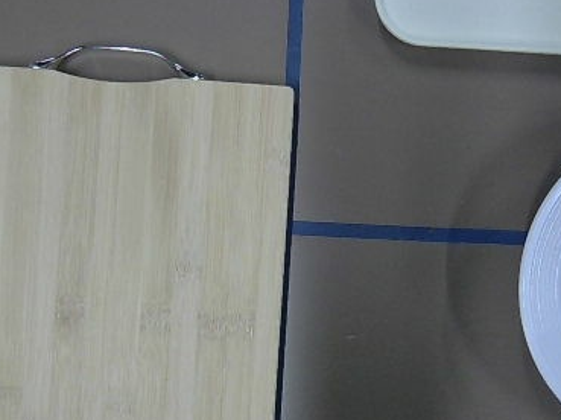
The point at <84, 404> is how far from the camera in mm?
474
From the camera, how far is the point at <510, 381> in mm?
482
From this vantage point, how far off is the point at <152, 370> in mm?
473
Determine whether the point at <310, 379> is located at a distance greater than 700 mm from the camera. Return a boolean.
False
